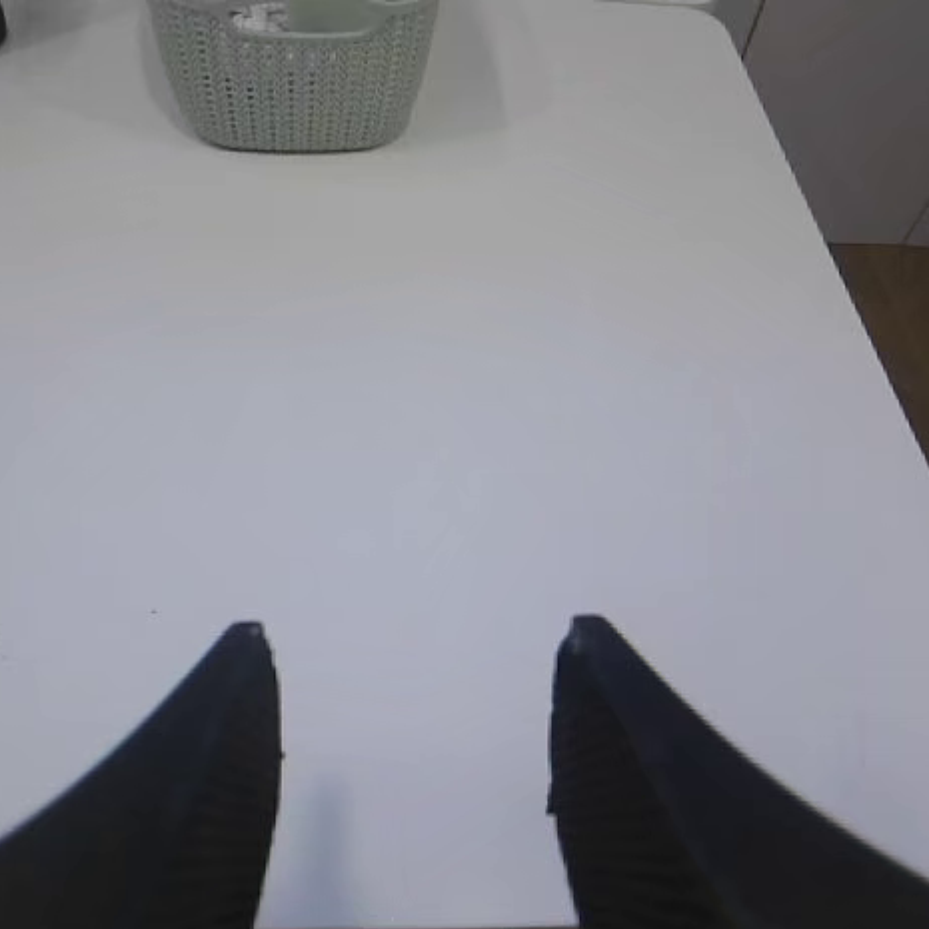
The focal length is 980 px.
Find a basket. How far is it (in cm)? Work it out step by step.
Location: (294, 80)
Edge pixels: (166, 76), (422, 76)
Size in pixels = 422 - 166 = 256 px
Physical size ~ 13.4 cm
Distance from the camera = focal length * physical size / size in pixels = 980 * 13.4 / 256 = 51.3 cm
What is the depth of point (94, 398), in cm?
42.4
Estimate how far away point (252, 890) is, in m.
0.103
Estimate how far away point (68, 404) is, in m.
0.420
